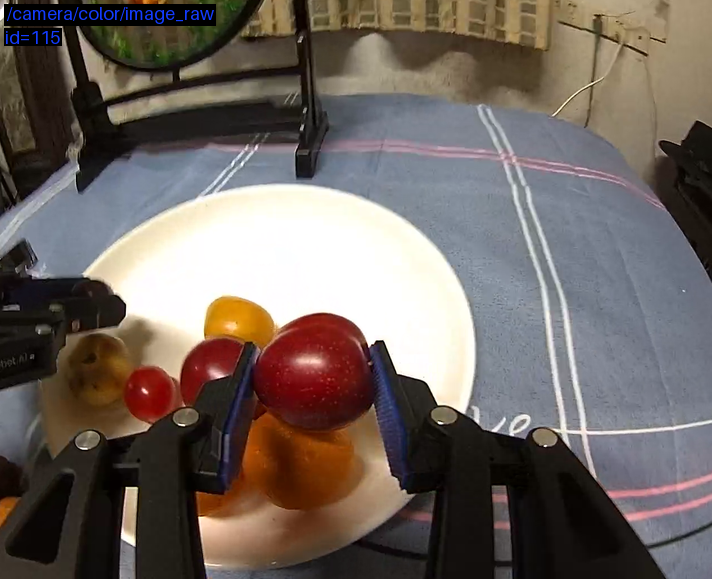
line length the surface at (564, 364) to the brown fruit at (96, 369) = 10.3 inches
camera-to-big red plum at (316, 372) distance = 3.6 inches
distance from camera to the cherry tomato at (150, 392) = 5.7 inches
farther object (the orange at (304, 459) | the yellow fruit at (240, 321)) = the yellow fruit
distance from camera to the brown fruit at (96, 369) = 5.6 inches
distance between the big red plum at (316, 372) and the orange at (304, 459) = 1.9 inches
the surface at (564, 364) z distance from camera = 6.8 inches
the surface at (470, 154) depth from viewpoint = 13.2 inches
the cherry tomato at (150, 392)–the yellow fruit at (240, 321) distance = 2.4 inches
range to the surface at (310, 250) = 9.5 inches
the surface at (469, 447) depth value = 2.7 inches
